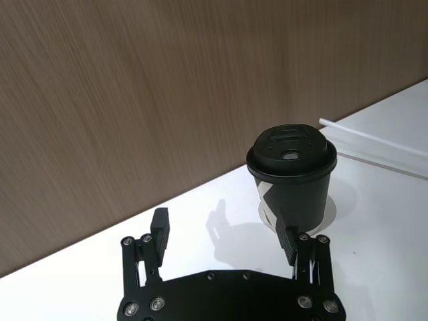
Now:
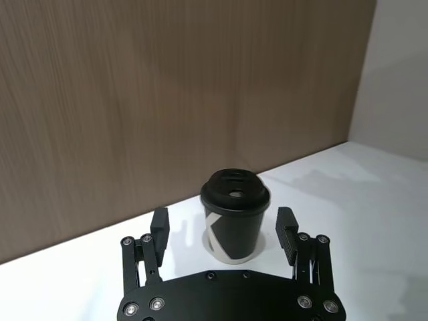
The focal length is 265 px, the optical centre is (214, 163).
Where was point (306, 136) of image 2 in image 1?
[383, 72]
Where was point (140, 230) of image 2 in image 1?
[192, 205]
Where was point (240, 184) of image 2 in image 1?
[295, 142]
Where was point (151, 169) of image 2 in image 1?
[194, 139]
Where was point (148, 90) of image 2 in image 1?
[174, 48]
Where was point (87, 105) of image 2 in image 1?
[110, 78]
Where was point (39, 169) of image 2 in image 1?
[78, 154]
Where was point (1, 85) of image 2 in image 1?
[19, 71]
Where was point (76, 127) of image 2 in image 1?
[104, 104]
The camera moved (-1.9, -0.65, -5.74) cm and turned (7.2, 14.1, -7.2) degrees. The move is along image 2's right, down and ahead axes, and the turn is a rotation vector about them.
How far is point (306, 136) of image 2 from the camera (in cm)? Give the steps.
In image 1: (383, 72)
Lens distortion: small
With the camera's turn undone = (383, 72) rotated by (-7.2, -14.1, 7.2) degrees = (306, 131)
Shift in y = 131 - 136 = -5 px, too small to triangulate
Depth by eye ≈ 67.7 cm
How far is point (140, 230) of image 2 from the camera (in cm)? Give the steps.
In image 1: (192, 205)
Lens distortion: small
With the camera's turn undone = (192, 205) rotated by (-7.2, -14.1, 7.2) degrees = (114, 236)
Shift in x = 114 - 140 = -26 px
Pixels from centre = 114 - 214 = -100 px
Depth = (focal length · move right - pixels from centre · move ahead) / shift = (265 · (-1.9) - (-100) · (-5.74)) / (-26) = (-503.5 - 574) / (-26) = -1077.5 / (-26) = 41.4 cm
